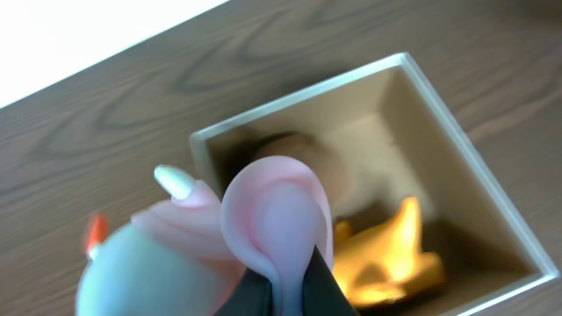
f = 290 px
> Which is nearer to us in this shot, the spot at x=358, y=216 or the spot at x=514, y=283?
the spot at x=514, y=283
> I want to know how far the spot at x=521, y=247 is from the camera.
187 millimetres
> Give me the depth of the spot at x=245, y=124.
236 millimetres
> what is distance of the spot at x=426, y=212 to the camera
285 millimetres
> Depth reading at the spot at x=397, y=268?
213 millimetres
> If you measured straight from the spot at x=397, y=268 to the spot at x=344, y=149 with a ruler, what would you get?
139 millimetres
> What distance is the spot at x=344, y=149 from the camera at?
316 millimetres
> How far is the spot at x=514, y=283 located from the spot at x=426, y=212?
109 millimetres
